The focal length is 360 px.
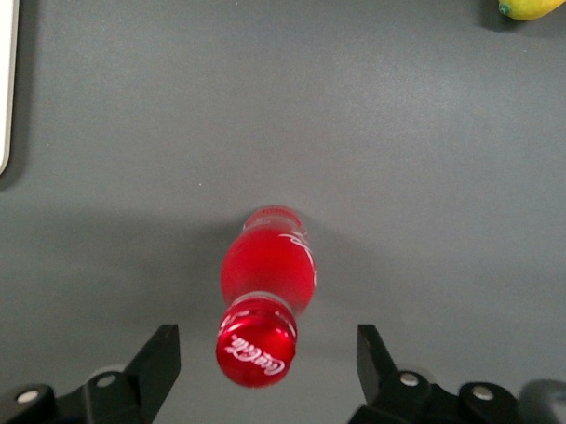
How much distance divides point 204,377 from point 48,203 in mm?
199

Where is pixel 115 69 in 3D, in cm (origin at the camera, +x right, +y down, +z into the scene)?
(-13.1, -11.2, 28.1)

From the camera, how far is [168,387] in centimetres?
13.5

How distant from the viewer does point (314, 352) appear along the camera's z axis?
317 millimetres

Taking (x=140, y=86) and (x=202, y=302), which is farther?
(x=202, y=302)

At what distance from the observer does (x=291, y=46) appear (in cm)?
28.0

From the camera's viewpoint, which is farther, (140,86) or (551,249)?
(551,249)

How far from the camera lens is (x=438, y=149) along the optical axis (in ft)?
0.960

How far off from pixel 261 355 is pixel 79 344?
0.906 ft

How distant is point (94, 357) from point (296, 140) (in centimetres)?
25.9

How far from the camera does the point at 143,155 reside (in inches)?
11.45

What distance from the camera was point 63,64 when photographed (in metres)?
0.280

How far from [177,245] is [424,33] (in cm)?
26.3

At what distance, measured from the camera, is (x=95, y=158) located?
29.1 centimetres

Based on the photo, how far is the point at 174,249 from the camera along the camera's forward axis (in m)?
0.302

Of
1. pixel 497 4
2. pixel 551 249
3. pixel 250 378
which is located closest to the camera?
pixel 250 378

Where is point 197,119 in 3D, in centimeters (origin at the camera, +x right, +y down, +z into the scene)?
(-6.8, -7.4, 28.7)

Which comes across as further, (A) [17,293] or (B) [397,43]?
(A) [17,293]

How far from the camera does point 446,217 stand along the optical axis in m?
0.301

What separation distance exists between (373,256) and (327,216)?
53 millimetres

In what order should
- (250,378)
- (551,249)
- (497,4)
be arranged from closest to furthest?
1. (250,378)
2. (497,4)
3. (551,249)

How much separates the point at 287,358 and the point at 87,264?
9.98 inches

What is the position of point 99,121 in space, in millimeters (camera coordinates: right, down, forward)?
(-147, -73, 287)
